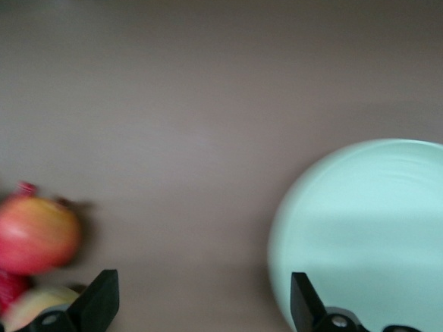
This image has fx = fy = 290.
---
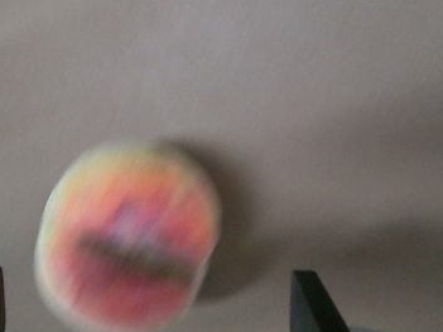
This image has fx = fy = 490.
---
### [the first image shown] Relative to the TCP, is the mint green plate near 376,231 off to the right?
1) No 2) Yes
2

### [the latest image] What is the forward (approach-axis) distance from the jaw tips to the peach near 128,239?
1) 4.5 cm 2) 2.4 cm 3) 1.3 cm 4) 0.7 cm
1

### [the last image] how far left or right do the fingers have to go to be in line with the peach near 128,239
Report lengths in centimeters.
1.3 cm to the left.

